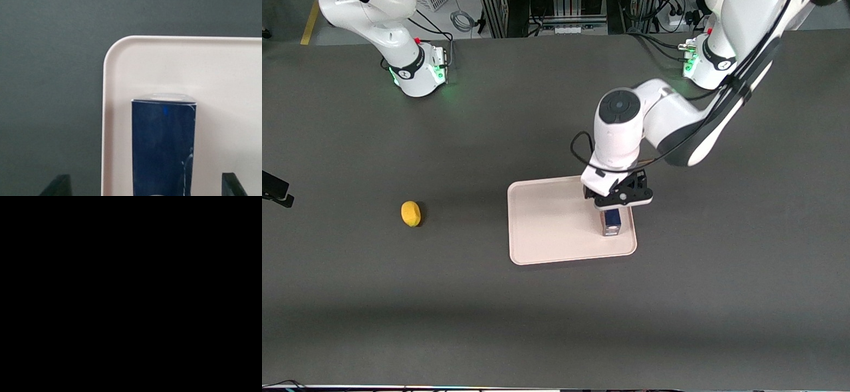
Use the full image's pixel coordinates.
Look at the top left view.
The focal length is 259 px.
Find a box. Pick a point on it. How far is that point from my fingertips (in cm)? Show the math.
Where the fingertips would meet: at (144, 174), depth ≈ 16.3 cm
Box: at (163, 160), depth ≈ 20.7 cm
Ahead = object depth − fingertip depth = 20.7 − 16.3 = 4.4 cm
Right of the fingertips ≈ 1.2 cm
Down from the fingertips ≈ 0.4 cm
Total distance = √(ahead² + right² + down²) = √(4.4² + 1.2² + 0.4²) = 4.6 cm
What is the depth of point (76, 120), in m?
0.323
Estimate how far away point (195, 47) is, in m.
0.311
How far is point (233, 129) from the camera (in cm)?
31.1
